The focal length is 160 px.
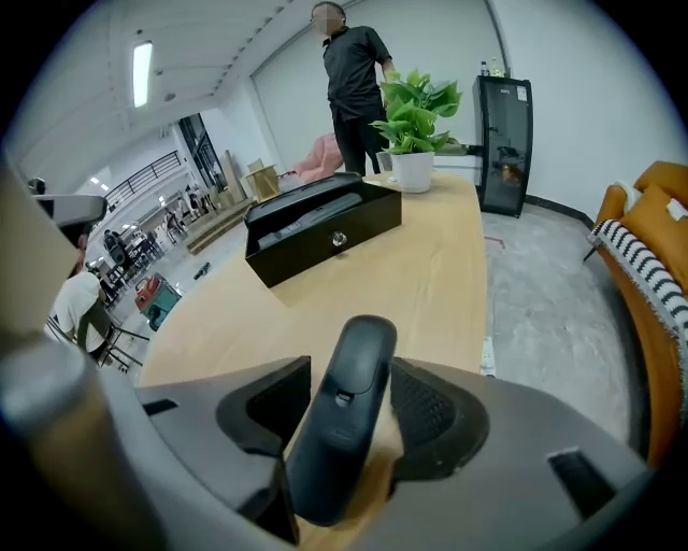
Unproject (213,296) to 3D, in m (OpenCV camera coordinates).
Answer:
(-0.240, 0.032, 0.246)

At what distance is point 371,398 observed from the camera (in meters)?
0.08

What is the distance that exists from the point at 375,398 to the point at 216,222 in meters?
3.91

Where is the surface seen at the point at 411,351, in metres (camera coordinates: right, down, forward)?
(0.051, 0.058, 0.118)

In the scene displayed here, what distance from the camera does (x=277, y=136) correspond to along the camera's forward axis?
7.398ft

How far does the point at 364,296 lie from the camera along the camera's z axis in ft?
0.56

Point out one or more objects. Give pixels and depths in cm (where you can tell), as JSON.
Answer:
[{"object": "black box", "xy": [324, 230], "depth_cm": 20.8}, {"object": "black remote control", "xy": [340, 425]}]

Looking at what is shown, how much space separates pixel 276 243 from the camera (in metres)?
0.19

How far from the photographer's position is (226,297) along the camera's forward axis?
0.764 feet

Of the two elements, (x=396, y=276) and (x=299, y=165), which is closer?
(x=396, y=276)

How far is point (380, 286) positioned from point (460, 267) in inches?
3.87

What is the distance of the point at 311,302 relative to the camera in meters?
0.18

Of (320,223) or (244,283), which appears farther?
(244,283)

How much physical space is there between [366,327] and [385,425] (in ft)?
0.23

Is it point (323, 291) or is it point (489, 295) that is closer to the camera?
point (323, 291)

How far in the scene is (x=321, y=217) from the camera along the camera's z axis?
242 millimetres

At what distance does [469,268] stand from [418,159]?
290 mm

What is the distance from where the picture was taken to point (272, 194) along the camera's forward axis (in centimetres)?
235.8
